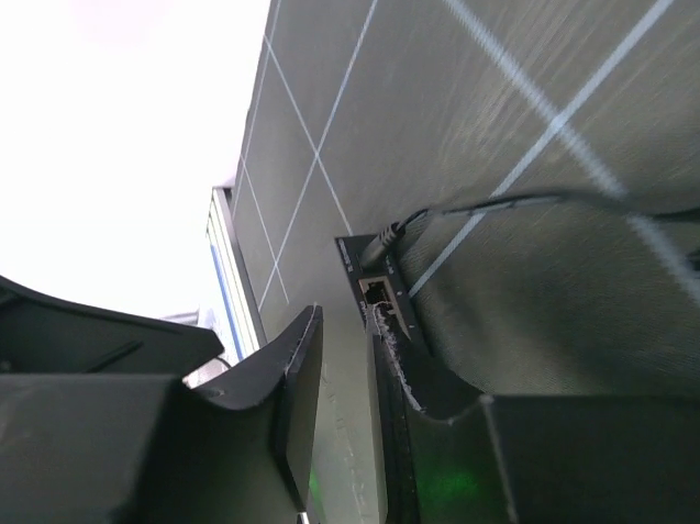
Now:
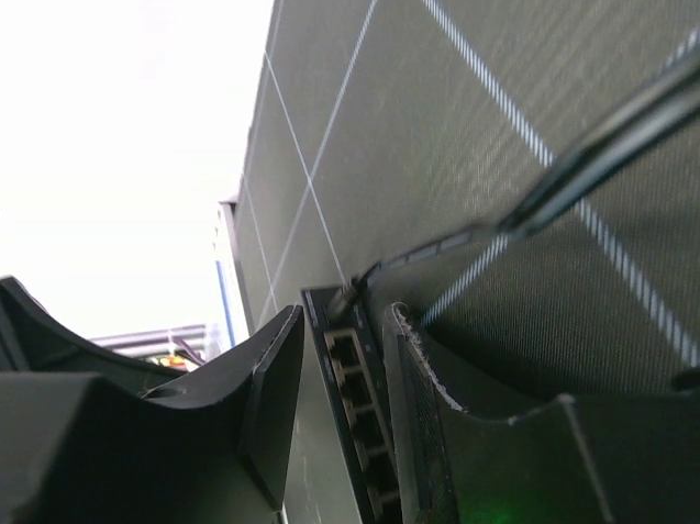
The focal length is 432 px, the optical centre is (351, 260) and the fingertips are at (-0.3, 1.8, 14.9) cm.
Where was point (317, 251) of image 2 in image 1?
[325, 218]
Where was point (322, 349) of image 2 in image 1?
[358, 295]
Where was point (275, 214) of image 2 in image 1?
[278, 190]
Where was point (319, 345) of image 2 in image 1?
[355, 291]
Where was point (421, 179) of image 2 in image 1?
[431, 138]
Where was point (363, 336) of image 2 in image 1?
[394, 282]
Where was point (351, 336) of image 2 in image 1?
[383, 282]
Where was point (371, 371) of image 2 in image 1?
[404, 315]
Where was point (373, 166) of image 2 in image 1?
[383, 132]
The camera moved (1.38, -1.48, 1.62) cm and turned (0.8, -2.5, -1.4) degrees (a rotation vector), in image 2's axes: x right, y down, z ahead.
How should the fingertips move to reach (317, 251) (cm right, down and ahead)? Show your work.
In image 1: (325, 218)
Lens distortion: small
Corrected for the turn = (325, 218) rotated by (-0.8, 2.5, 1.4) degrees = (345, 224)
Parallax in x = 345 − 317 = 28 px
Pixels from centre = 345 − 351 = -6 px
Depth = (focal length × move right − pixels from centre × move ahead) ÷ parallax = (432 × 1.38 − (-6) × 1.62) ÷ 28 = (596.16 − (-9.72)) ÷ 28 = 605.88 ÷ 28 = 21.6 cm
Right of the camera = (x − centre x) × depth ÷ focal length = (317 − 351) × 21.6 ÷ 432 = -1.7 cm
Down from the camera = (y − centre y) × depth ÷ focal length = (251 − 260) × 21.6 ÷ 432 = -0.5 cm
Offset = (right, down, depth) − fingertips = (-1.7, -0.5, 21.6) − (-0.3, 1.8, 14.9) = (-1.4, -2.3, 6.7) cm
Between the fingers? no
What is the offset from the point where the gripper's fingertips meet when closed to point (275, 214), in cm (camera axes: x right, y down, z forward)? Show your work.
In image 1: (278, 190)
Lens distortion: small
Corrected for the turn = (278, 190) rotated by (-0.8, 2.5, 1.4) degrees = (299, 195)
Parallax in x = 299 − 275 = 24 px
Pixels from centre = 299 − 351 = -52 px
Depth = (focal length × move right − pixels from centre × move ahead) ÷ parallax = (432 × 1.38 − (-52) × 1.62) ÷ 24 = (596.16 − (-84.24)) ÷ 24 = 680.4 ÷ 24 = 28.3 cm
Right of the camera = (x − centre x) × depth ÷ focal length = (275 − 351) × 28.3 ÷ 432 = -5.0 cm
Down from the camera = (y − centre y) × depth ÷ focal length = (214 − 260) × 28.3 ÷ 432 = -3.0 cm
Offset = (right, down, depth) − fingertips = (-5.0, -3.0, 28.3) − (-0.3, 1.8, 14.9) = (-4.7, -4.8, 13.4) cm
Between the fingers? no
